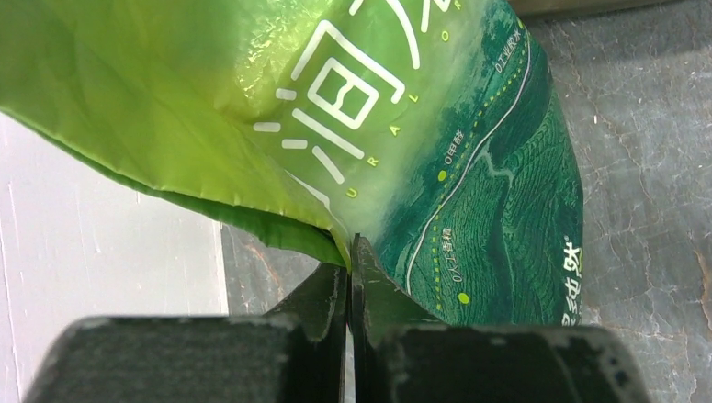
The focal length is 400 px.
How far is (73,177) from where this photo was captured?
0.441m

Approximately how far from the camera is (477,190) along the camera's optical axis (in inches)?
7.17

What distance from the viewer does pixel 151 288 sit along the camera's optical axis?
506mm

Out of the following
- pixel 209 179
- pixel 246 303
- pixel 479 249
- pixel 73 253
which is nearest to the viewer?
pixel 209 179

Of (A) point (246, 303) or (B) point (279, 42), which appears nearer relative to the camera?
(B) point (279, 42)

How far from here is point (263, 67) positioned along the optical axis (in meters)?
0.131

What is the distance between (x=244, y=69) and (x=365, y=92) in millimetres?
42

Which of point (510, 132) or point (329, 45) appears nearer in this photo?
point (329, 45)

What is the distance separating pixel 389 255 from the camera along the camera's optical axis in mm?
157

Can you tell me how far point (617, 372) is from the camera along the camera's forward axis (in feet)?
0.102

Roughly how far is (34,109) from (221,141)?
0.143 ft

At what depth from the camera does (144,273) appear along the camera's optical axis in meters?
0.499

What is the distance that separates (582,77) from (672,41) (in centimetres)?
5.3

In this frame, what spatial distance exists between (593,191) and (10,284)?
1.778 ft

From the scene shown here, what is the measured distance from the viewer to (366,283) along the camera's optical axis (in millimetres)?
99

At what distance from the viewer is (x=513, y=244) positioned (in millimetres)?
192

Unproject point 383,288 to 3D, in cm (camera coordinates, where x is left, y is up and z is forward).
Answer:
(-0.7, -2.1, 9.6)

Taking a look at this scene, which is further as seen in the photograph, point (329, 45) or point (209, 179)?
point (329, 45)

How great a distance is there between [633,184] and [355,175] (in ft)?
0.738

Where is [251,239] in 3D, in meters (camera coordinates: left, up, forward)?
(0.139, -0.050, 0.526)

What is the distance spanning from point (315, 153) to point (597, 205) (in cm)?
23.5

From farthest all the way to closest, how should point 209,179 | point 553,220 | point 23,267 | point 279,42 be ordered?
point 23,267 → point 553,220 → point 279,42 → point 209,179

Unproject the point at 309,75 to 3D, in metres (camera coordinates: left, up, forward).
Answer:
(0.016, 0.043, 0.135)
